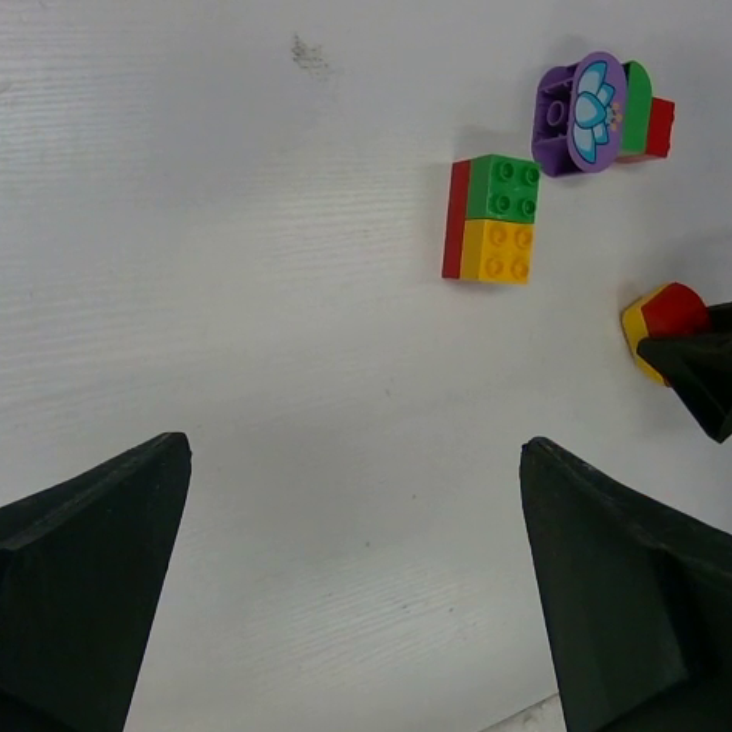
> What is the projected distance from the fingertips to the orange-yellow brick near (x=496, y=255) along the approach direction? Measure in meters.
About 0.165 meters.
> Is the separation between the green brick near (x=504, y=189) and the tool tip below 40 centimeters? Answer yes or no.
yes
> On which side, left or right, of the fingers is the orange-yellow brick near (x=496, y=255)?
For the orange-yellow brick near (x=496, y=255), it's right.
